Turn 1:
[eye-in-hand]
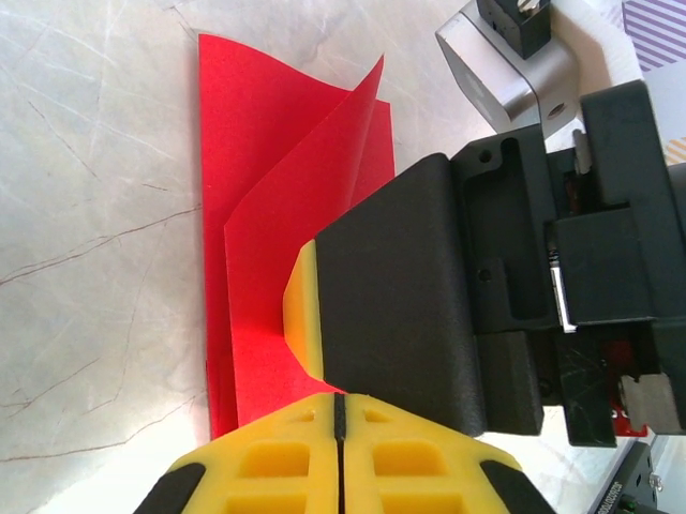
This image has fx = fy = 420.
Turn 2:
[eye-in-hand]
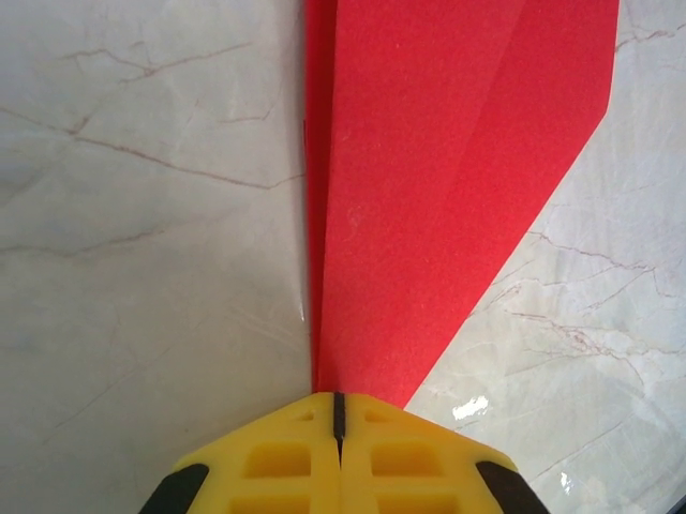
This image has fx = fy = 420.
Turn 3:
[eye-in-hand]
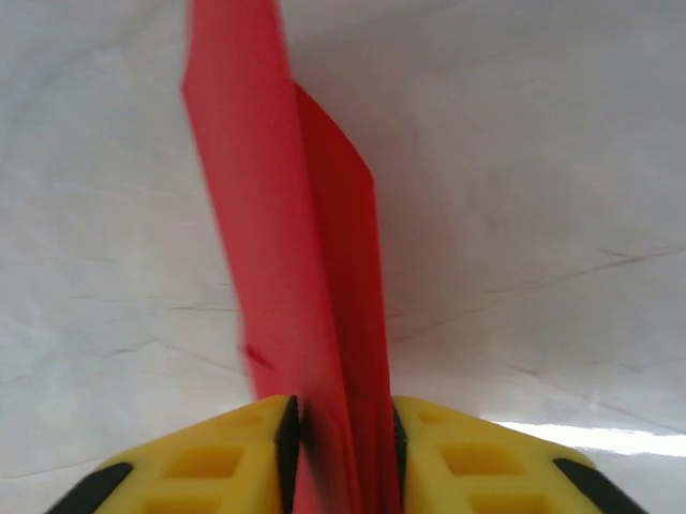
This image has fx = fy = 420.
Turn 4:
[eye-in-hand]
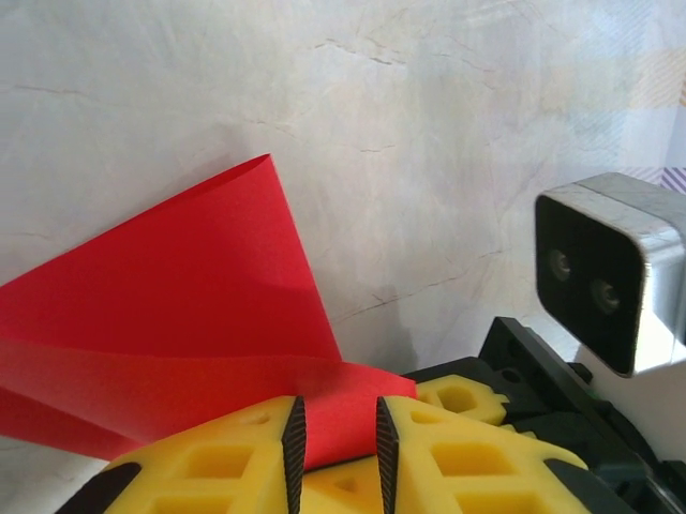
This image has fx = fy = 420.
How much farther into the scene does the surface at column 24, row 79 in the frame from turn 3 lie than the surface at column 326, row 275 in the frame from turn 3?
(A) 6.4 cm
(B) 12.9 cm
(A)
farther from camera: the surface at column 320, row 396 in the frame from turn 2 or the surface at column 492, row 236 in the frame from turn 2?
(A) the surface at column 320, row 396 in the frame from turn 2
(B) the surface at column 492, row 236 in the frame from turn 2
(B)
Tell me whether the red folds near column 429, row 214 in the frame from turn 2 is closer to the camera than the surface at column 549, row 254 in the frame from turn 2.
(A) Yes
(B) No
(A)
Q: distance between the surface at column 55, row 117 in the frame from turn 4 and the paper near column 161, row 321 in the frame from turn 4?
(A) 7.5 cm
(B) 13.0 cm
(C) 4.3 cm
(C)
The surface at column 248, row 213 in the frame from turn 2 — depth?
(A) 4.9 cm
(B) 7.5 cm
(B)
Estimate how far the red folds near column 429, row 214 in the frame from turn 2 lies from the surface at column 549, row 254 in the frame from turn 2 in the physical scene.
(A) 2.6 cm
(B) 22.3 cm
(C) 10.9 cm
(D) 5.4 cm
(D)
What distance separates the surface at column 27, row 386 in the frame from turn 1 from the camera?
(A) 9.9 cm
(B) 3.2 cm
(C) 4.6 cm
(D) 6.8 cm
(A)
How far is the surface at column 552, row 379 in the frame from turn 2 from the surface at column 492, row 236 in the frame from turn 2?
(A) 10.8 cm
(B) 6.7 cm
(B)
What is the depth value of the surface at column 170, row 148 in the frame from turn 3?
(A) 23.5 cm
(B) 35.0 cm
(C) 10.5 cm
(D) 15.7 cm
(D)
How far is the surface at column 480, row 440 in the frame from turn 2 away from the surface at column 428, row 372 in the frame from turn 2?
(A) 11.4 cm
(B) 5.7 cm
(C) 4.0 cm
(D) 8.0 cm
(C)
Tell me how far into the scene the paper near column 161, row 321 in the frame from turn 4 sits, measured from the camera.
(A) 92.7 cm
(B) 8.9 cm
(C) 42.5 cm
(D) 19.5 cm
(B)
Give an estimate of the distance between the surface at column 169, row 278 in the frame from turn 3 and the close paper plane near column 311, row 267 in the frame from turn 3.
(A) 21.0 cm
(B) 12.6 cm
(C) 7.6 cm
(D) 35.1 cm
(C)
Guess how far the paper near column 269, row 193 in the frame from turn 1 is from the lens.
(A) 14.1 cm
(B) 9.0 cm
(A)
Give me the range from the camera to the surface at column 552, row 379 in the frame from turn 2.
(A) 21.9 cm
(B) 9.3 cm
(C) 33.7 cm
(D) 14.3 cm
(D)
